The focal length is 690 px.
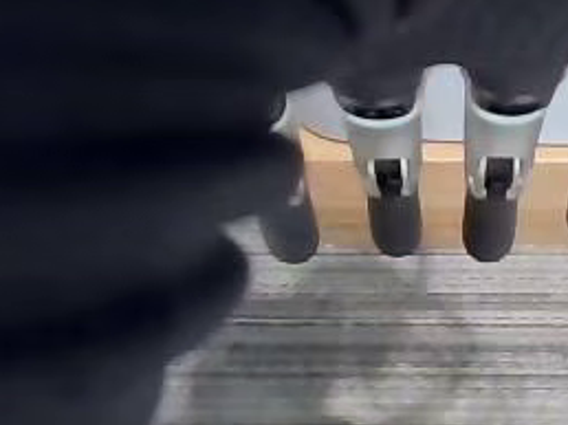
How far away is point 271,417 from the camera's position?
22.50 inches

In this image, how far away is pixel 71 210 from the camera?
63mm

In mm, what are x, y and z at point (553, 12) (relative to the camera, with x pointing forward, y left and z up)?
(83, -32, 24)

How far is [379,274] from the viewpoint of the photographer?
23.17 inches

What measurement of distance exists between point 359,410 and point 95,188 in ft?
1.725

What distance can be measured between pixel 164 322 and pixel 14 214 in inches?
0.71

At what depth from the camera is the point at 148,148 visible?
0.065 metres

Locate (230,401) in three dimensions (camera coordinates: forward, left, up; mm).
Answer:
(583, 45, -157)

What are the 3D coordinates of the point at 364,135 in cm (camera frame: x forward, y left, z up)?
(16.9, -1.9, 1.8)

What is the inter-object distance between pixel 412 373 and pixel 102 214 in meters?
0.524

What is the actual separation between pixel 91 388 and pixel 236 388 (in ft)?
1.747

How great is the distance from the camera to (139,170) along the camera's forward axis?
0.213 feet

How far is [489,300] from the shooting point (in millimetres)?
565

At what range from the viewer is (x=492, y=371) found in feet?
1.791

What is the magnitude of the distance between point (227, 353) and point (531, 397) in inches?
10.08

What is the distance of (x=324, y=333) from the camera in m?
0.583

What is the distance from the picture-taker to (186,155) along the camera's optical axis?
0.067 metres
